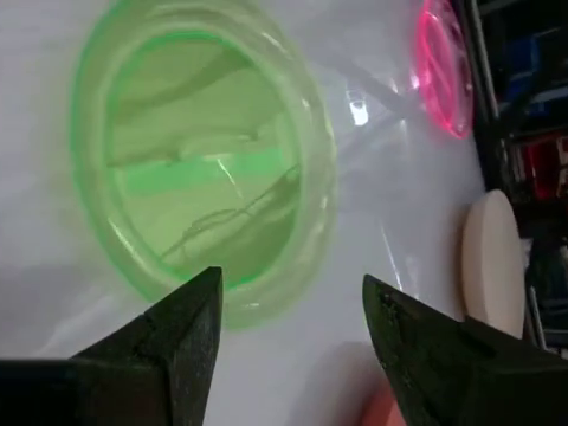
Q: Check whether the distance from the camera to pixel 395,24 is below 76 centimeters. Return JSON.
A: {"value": true}
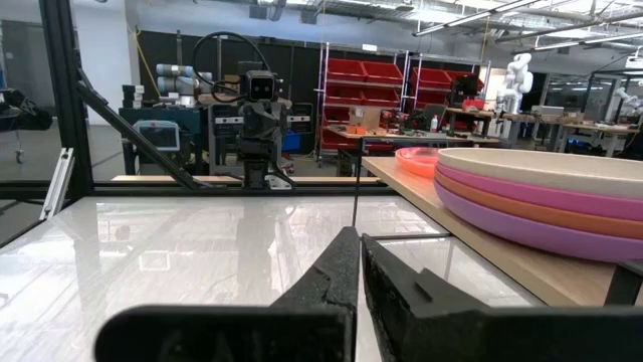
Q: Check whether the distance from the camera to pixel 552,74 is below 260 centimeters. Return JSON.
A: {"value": false}
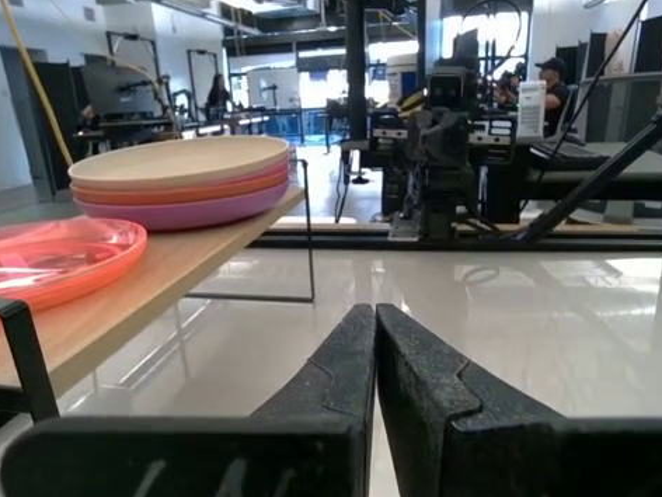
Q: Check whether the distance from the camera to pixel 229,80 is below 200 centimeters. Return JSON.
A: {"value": false}
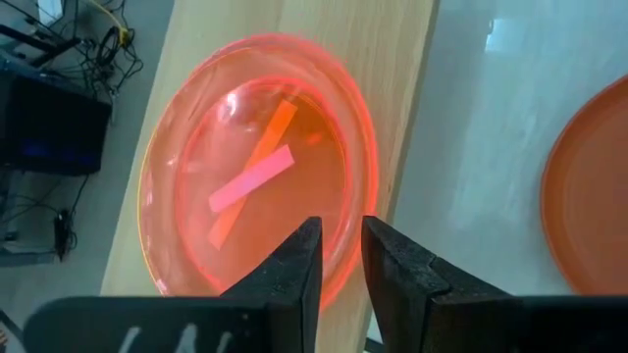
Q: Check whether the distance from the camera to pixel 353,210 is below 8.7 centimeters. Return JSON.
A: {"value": false}
